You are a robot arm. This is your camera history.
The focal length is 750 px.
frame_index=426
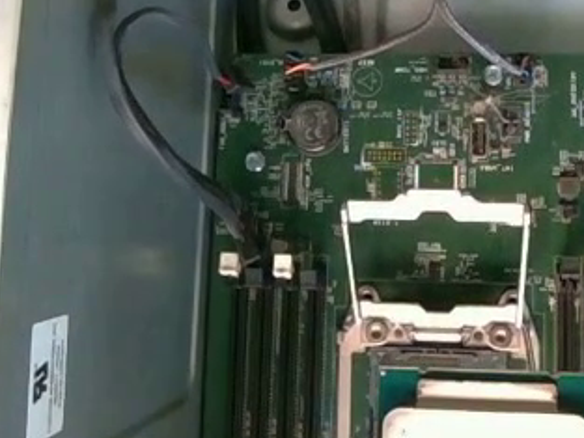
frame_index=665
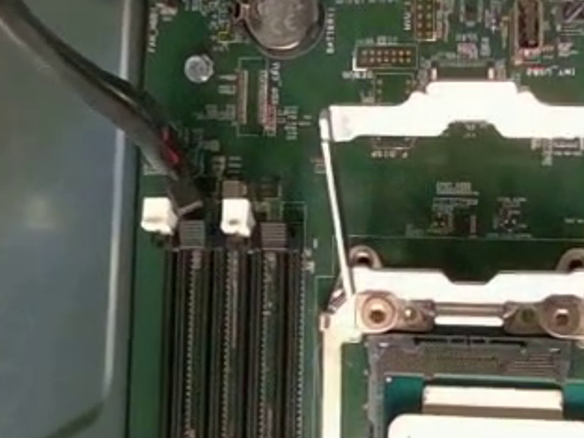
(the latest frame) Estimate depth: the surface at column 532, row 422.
Approximately 5.9 inches.
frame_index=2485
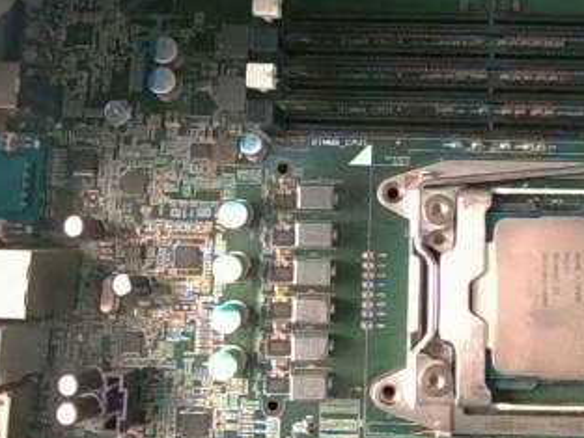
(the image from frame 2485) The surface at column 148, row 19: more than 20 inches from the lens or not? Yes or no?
no
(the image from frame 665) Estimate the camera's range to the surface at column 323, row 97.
7.8 inches from the camera.
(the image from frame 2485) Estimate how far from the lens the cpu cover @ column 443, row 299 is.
Roughly 8.0 inches from the viewpoint.
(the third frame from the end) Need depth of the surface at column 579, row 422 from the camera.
It's about 5.7 inches away.
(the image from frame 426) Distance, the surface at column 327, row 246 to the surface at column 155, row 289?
That's roughly 2.7 inches.
